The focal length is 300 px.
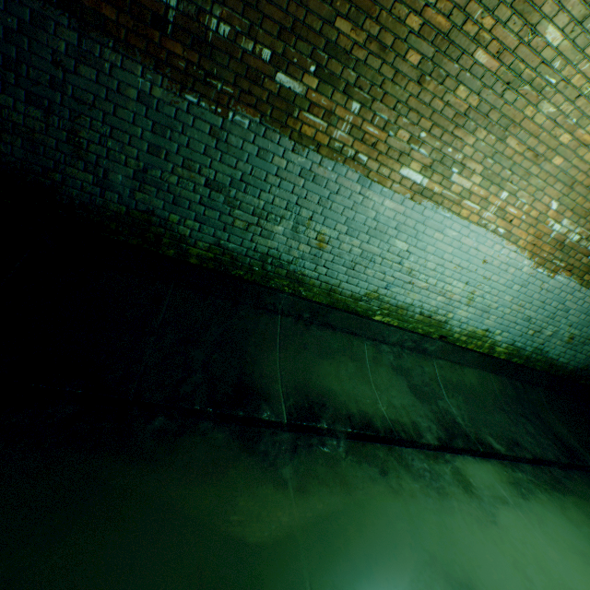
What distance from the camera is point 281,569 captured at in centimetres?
172

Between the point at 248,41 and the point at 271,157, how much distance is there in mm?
902

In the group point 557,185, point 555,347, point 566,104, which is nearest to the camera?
point 566,104

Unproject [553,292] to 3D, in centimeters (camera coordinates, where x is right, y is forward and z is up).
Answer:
(400, 457, 4)

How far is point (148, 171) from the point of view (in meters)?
2.82

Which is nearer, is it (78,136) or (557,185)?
(78,136)

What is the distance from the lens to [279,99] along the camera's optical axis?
2.74 metres

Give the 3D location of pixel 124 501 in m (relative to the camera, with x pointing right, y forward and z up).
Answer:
(-0.98, 1.71, -1.20)

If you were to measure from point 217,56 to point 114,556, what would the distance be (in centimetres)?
351

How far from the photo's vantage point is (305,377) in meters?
3.19

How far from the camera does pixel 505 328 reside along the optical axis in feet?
15.5

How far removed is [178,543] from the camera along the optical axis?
64.4 inches

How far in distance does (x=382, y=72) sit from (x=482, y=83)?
1.01 m

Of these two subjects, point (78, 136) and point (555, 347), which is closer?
point (78, 136)

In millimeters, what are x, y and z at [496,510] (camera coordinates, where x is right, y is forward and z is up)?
(1946, 2850, -2079)

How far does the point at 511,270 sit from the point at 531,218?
0.74m

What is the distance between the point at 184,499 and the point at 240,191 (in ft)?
8.68

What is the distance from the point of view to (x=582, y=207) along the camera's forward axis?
3.86 m

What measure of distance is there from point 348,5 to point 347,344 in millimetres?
3327

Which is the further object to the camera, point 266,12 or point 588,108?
point 588,108

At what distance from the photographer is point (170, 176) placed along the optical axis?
287 centimetres

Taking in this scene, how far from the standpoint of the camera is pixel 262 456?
2330 millimetres

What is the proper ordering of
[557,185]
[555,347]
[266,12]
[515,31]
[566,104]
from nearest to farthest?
[266,12]
[515,31]
[566,104]
[557,185]
[555,347]
